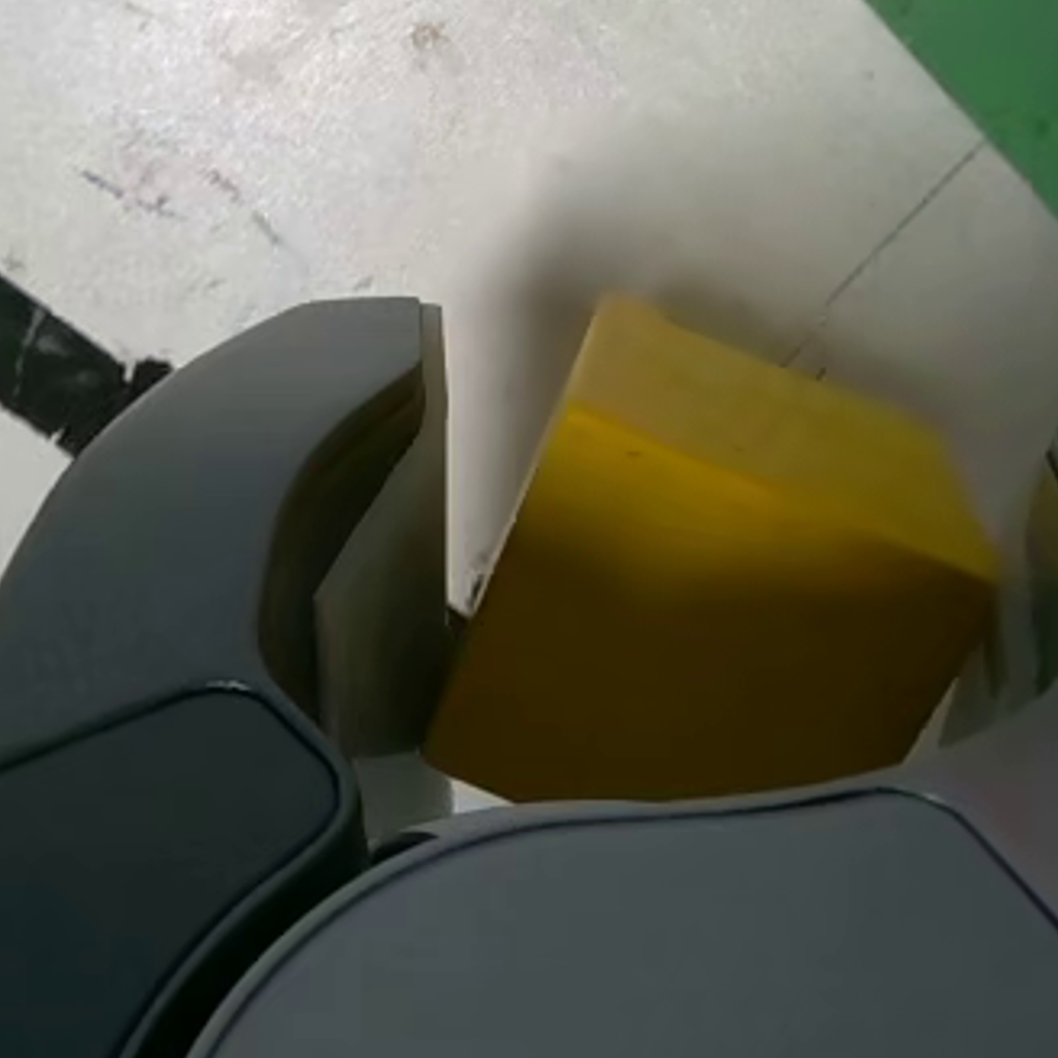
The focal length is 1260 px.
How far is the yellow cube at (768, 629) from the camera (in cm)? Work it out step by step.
Real size: about 3.6 cm
Edge pixels: (514, 526), (935, 697)
Size in pixels = sqrt((935 - 514)^2 + (697 - 526)^2) = 454 px
Depth = focal length * real size / size in pixels = 1260 * 3.6 / 454 = 10.0 cm
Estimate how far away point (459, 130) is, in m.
0.168
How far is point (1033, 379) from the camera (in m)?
0.163
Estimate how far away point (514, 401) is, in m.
0.183
